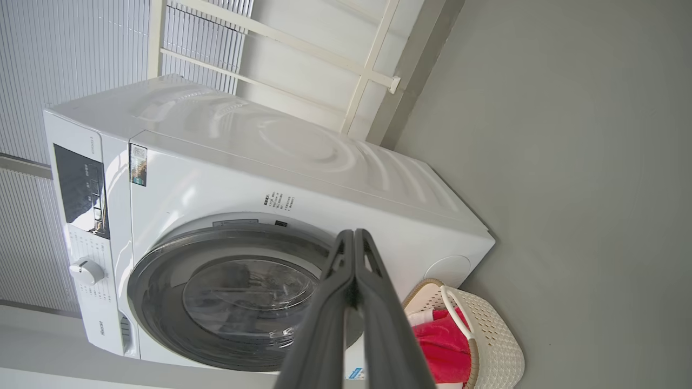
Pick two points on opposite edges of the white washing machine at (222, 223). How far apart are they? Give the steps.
Real size ≈ 96.6 cm
Opposite edges: (69, 251), (444, 183)
Size in pixels = √((444 - 69)² + (251 - 183)²) = 381 px
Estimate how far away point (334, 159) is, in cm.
68.7
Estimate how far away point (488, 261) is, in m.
0.648
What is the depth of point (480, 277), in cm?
66.0
